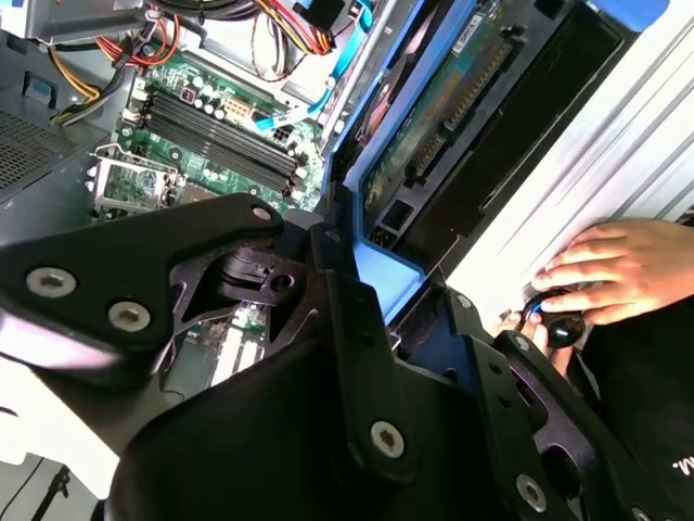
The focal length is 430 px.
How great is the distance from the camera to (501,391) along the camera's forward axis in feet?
0.287

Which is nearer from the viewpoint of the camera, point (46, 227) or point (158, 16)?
point (158, 16)

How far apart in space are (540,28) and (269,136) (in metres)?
0.291

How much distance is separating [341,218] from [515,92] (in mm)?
61

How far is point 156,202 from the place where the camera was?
39.9cm

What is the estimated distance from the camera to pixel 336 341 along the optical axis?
3.09 inches

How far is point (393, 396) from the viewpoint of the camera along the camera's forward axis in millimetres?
72

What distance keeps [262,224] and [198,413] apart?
0.053 metres

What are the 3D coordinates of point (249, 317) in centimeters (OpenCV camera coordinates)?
(-10.8, 6.6, 48.3)

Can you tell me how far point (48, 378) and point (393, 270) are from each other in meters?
0.091

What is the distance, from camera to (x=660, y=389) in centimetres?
45.8

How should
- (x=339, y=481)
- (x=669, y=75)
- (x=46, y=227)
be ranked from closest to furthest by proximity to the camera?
(x=339, y=481) < (x=46, y=227) < (x=669, y=75)

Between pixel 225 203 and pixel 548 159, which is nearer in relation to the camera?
pixel 225 203

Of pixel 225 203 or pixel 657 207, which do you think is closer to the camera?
pixel 225 203

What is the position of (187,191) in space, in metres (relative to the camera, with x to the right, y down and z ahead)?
(-0.147, -0.062, 0.397)

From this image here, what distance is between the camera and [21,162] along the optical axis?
29.5 cm

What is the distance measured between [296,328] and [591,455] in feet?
0.228

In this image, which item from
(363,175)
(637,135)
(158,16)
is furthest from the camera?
(637,135)

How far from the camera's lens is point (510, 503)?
6.5cm

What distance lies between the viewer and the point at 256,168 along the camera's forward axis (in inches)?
15.06

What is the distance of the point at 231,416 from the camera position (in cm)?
6.4

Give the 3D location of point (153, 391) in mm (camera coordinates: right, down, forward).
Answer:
(-31, 21, 69)

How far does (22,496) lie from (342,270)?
1.552 meters
